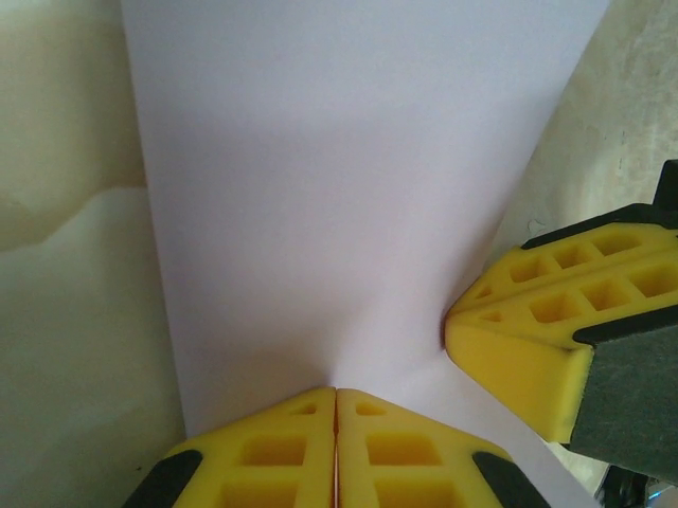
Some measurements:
[INFO] estimated depth of the paper at (339, 180) (cm): 8.3
[INFO] est. distance the spot at pixel (351, 252) to the paper at (339, 180) (cm): 1.6
[INFO] depth to the spot at pixel (637, 259) (cm): 10.4
[INFO] the spot at pixel (351, 252)-to-spot at pixel (431, 258) depth gap (cm): 2.1
[INFO] 3D distance between the spot at pixel (380, 17) and the spot at pixel (637, 259) (cm): 8.6
[INFO] the spot at pixel (530, 242) camera depth (cm): 13.4
[INFO] the spot at pixel (61, 464) depth (cm): 6.1
